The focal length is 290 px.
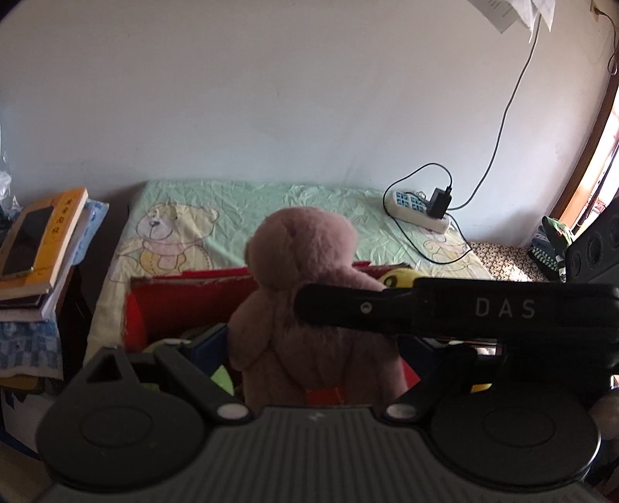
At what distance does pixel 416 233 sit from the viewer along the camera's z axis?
646 millimetres

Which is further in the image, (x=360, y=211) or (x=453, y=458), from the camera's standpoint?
(x=360, y=211)

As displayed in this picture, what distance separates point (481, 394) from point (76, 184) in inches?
30.14

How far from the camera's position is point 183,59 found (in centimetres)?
40.9

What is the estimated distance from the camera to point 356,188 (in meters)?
0.74

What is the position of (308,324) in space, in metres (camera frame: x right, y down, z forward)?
(-0.005, 0.031, 0.128)

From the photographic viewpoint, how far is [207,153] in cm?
56.3

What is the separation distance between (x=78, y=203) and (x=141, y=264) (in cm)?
20.5

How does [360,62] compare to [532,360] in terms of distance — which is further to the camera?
[360,62]

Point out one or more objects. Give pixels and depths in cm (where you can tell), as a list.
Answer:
- phone (35, 247)
- green cartoon sheet (271, 204)
- pink plush bear (274, 322): 13.1 cm
- red cardboard box (185, 297): 23.3 cm
- white power strip (417, 211): 65.8 cm

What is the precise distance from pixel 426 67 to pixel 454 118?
18.2 centimetres

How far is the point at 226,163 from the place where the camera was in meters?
0.59

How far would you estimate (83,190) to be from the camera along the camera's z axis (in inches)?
16.05

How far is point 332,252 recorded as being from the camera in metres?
0.14

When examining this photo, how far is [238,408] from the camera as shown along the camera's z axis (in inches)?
2.43

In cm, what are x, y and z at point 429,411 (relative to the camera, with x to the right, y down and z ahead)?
(2.8, 3.9, 6.2)

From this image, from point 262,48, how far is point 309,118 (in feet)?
0.62

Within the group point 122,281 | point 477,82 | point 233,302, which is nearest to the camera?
point 233,302
